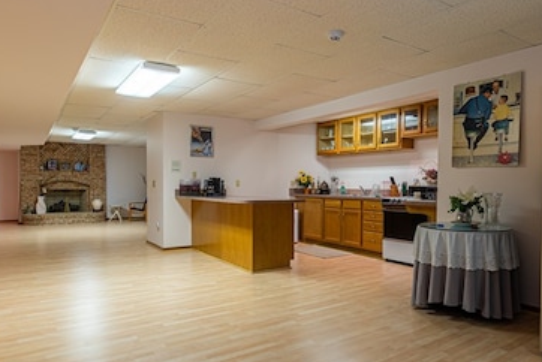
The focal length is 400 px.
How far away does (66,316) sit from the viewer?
3.47m

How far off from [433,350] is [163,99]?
4853 millimetres

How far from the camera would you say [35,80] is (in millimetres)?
4102

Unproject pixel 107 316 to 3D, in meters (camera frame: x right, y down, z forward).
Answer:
(-1.40, 1.18, 3.45)

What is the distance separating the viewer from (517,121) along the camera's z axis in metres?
3.66

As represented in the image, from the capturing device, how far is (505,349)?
2649 mm

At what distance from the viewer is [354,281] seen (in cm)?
451

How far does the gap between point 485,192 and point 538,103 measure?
3.02ft

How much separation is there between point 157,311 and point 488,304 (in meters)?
2.83

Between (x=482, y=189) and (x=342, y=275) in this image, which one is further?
(x=342, y=275)

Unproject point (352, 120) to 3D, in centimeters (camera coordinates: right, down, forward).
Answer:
(143, -103, 681)

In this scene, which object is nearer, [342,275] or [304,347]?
[304,347]

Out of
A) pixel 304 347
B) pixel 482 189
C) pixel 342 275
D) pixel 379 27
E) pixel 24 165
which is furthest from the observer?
pixel 24 165

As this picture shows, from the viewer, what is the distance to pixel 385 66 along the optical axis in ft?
14.0

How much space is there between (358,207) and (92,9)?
183 inches

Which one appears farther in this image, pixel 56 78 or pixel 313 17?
pixel 56 78

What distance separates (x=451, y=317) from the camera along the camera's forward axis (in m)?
3.29

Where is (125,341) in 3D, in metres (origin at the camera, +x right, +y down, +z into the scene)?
(-1.05, 1.17, 2.88)

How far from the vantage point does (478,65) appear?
400 cm

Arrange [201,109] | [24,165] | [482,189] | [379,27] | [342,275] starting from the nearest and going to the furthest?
1. [379,27]
2. [482,189]
3. [342,275]
4. [201,109]
5. [24,165]

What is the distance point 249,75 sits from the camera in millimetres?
4652

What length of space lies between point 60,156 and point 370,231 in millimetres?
10176

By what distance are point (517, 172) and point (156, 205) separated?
5.70 m
